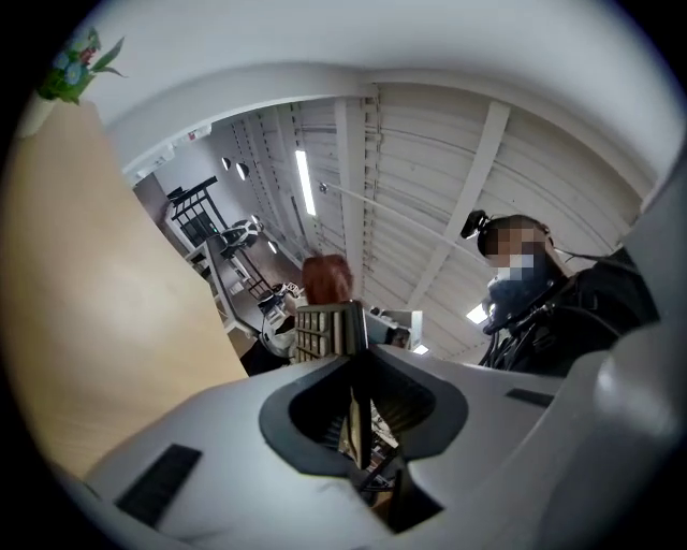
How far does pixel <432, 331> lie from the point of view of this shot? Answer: About 3.34 meters.
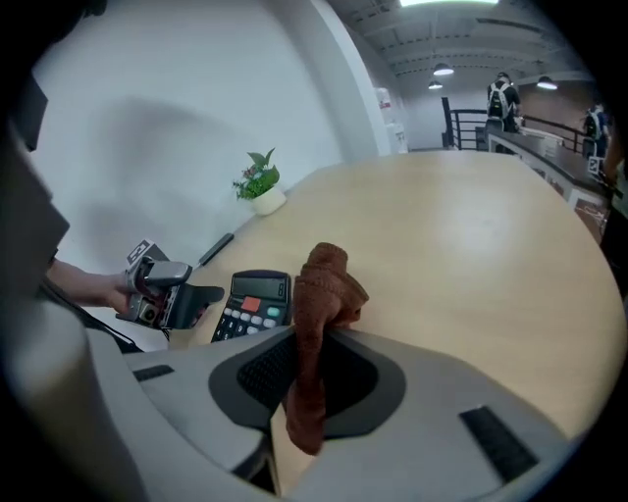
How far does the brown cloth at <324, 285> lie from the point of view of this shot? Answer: About 0.10 meters.
